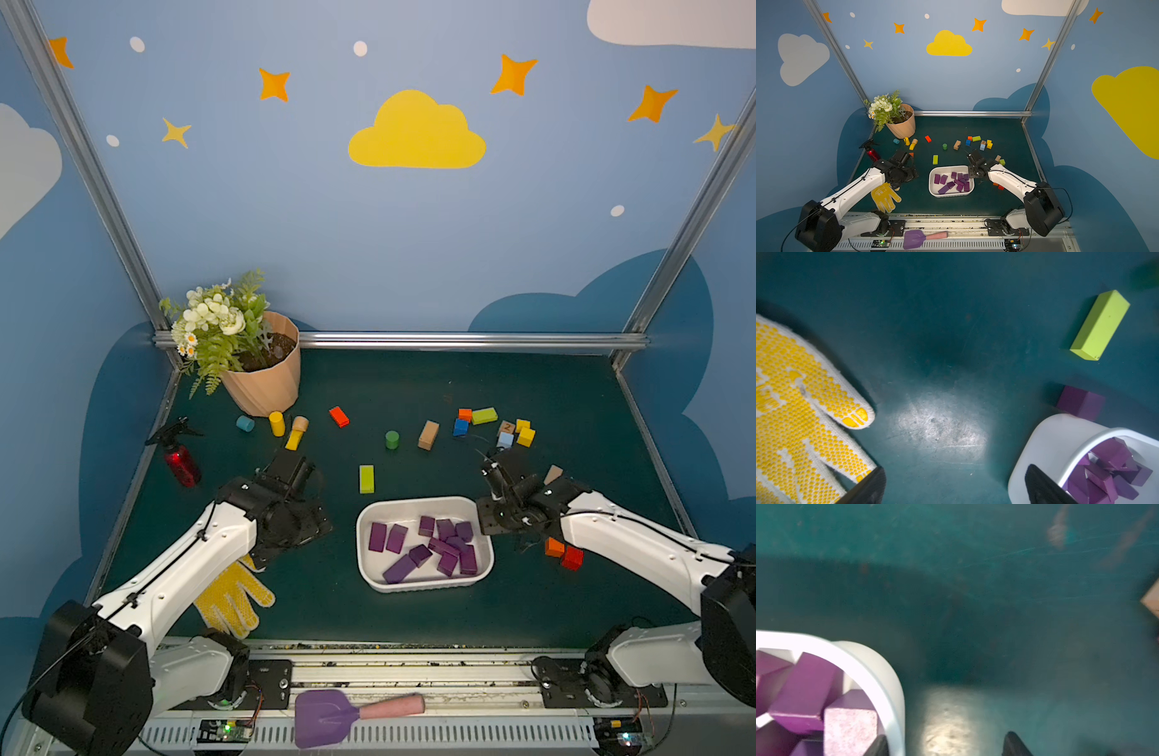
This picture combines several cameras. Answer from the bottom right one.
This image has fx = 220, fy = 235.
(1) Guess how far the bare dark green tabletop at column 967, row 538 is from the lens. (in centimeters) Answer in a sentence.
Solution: The camera sees the bare dark green tabletop at column 967, row 538 at a depth of 15.4 centimeters.
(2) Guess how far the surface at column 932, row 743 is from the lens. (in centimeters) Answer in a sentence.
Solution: The camera sees the surface at column 932, row 743 at a depth of 15.6 centimeters.
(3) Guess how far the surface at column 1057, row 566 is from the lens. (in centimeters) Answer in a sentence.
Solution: The camera sees the surface at column 1057, row 566 at a depth of 15.9 centimeters.
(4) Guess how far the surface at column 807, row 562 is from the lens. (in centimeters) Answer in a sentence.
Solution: The camera sees the surface at column 807, row 562 at a depth of 14.7 centimeters.
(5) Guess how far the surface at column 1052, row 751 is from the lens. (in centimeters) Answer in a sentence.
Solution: The camera sees the surface at column 1052, row 751 at a depth of 16.2 centimeters.
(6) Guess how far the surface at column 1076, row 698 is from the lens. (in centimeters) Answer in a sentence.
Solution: The camera sees the surface at column 1076, row 698 at a depth of 16.2 centimeters.
